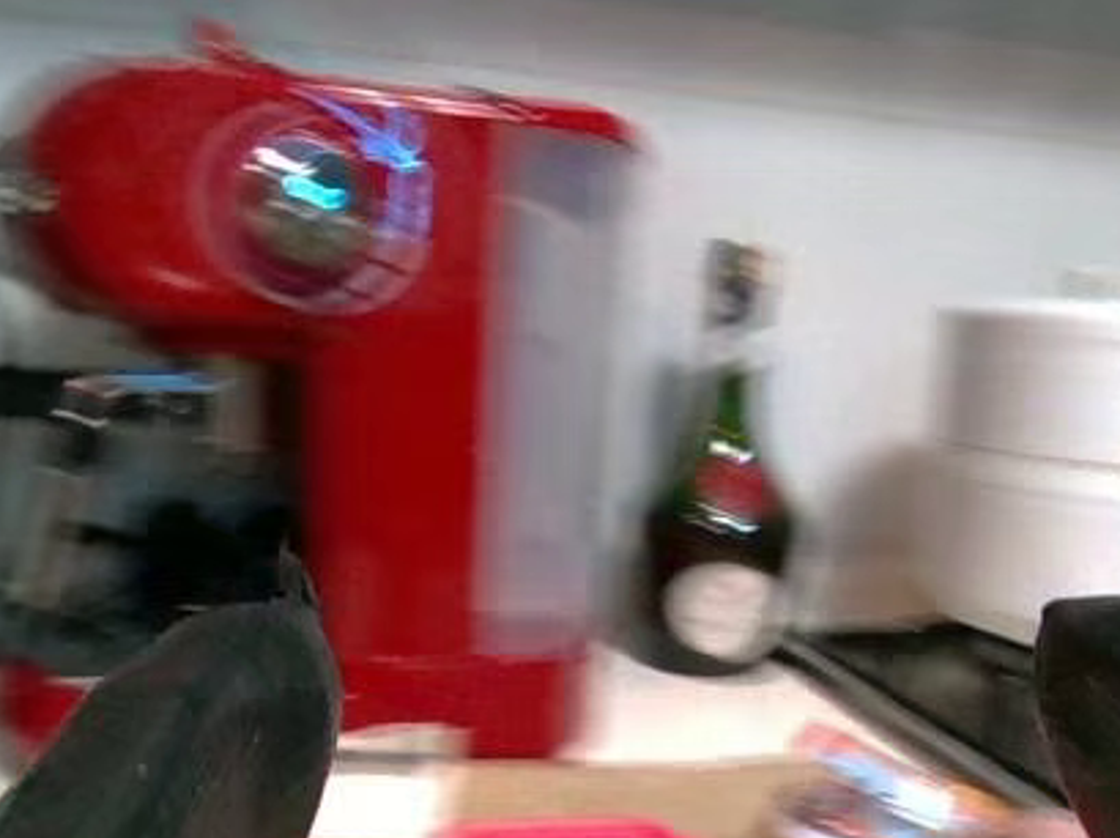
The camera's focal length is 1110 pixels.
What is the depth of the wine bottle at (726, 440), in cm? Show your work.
Real span ≈ 23.7 cm
Edge pixels: (705, 675), (744, 244)
Apparent span = √((744 − 705)² + (675 − 244)²) = 433 px
Depth = focal length × real span / apparent span = 1110 × 23.7 / 433 = 60.8 cm
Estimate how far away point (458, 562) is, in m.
0.449
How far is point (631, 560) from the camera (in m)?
0.644
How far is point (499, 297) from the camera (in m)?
0.436
